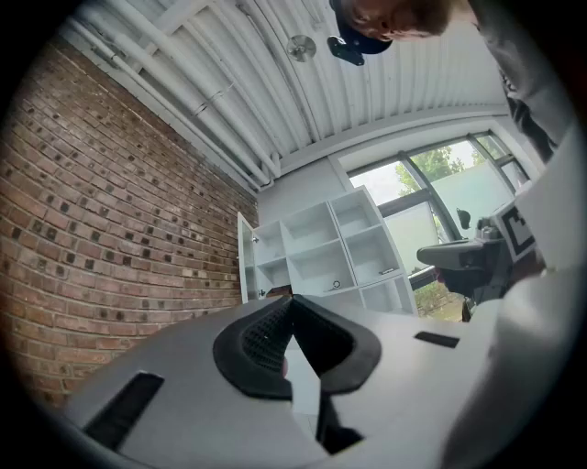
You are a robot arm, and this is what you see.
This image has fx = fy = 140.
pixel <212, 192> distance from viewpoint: 1.0 m
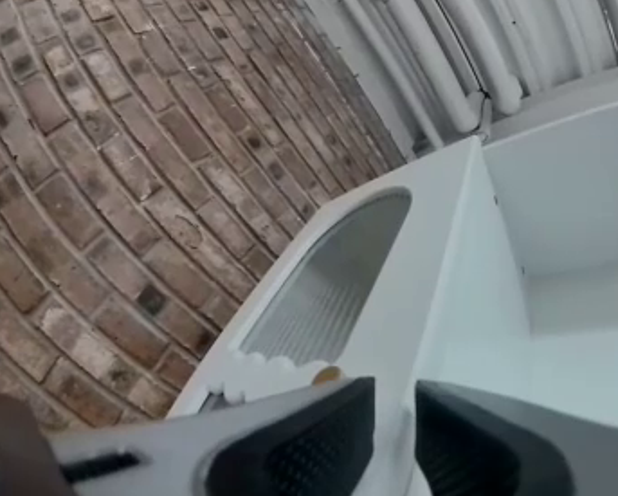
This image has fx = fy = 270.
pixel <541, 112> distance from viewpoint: 0.7 m
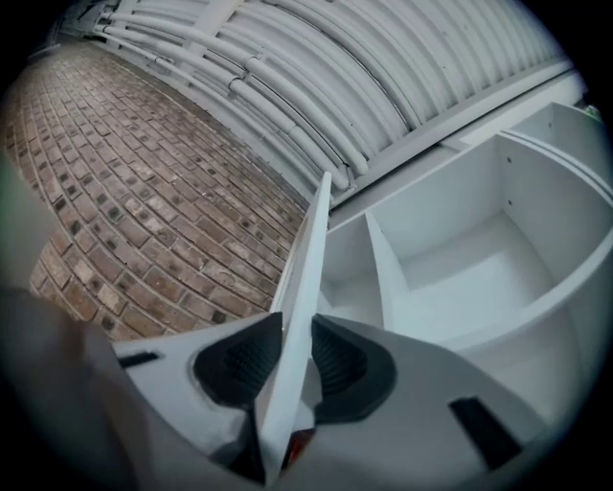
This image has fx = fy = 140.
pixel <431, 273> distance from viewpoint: 0.3 m
